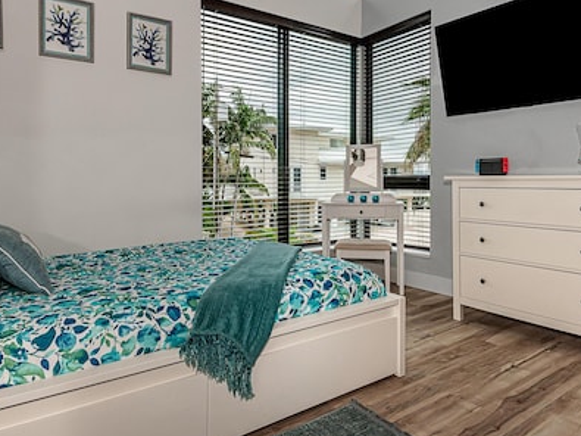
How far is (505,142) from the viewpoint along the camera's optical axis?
10.2ft

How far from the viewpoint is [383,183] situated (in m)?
3.92

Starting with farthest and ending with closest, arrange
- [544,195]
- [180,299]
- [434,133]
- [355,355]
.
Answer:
1. [434,133]
2. [544,195]
3. [355,355]
4. [180,299]

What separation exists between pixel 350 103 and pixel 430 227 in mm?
1512

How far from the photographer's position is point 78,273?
2.05m

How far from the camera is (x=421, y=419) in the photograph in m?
1.80

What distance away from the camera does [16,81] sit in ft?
8.63

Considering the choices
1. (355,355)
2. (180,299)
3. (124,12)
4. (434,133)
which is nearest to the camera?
(180,299)

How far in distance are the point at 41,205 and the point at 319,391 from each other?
210 cm

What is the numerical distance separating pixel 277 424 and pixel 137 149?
7.04 feet

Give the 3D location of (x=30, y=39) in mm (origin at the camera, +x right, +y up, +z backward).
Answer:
(-1647, 1136, -2653)

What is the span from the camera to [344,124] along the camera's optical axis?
4.29 metres

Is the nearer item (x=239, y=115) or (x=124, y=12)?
(x=124, y=12)

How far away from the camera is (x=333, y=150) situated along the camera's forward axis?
421 centimetres

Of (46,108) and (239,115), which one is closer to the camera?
(46,108)

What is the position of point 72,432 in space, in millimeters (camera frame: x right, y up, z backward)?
(-650, -634, -1350)

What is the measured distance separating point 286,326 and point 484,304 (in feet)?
5.36

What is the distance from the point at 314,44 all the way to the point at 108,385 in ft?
11.6

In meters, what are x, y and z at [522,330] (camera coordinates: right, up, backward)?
(1.47, -0.70, -2.75)

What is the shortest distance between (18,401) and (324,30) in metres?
3.76

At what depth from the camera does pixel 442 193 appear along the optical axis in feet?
11.7

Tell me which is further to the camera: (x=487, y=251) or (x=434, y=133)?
(x=434, y=133)

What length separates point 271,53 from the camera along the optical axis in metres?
3.78
